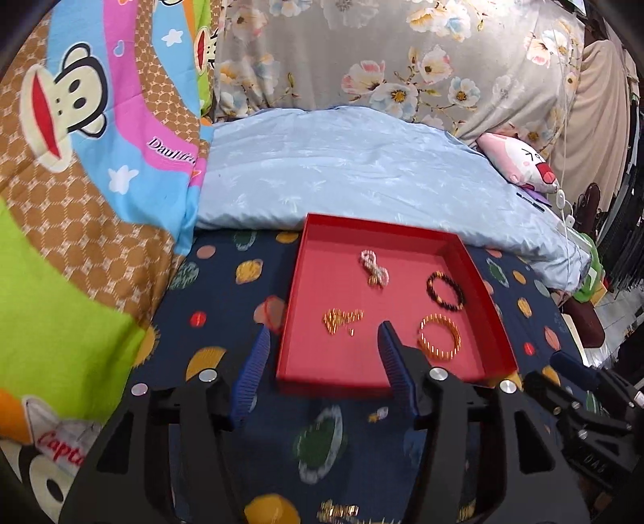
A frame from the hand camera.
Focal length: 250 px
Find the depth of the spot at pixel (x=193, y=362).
21.6 cm
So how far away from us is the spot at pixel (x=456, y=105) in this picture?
85.6 cm
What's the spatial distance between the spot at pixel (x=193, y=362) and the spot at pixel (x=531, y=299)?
52.7 cm
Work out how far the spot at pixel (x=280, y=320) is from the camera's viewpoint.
26.9 cm
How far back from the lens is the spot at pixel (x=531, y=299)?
32.7 cm
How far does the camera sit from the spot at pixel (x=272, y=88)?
85.5 cm
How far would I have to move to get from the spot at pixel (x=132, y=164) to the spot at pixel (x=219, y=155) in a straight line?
25.0 cm
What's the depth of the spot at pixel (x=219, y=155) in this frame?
52.1 cm
